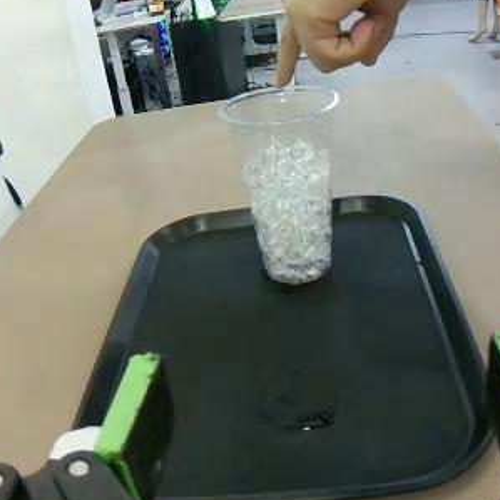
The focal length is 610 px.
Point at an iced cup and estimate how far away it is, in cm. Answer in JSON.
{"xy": [283, 127], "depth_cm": 42.3}
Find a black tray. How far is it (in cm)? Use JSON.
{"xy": [335, 387], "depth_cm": 36.2}
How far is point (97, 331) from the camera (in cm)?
45.7
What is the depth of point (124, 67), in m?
3.482
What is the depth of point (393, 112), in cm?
81.1
